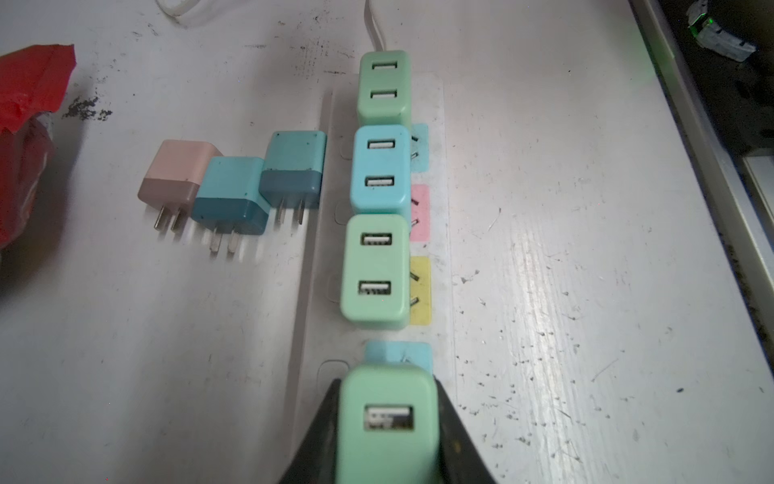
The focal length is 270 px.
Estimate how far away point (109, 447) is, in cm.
15.9
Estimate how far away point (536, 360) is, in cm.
15.7
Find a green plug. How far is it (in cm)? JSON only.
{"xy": [387, 453], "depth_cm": 6.7}
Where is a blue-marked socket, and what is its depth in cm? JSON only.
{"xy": [398, 354], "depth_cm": 13.6}
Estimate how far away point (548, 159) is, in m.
0.197
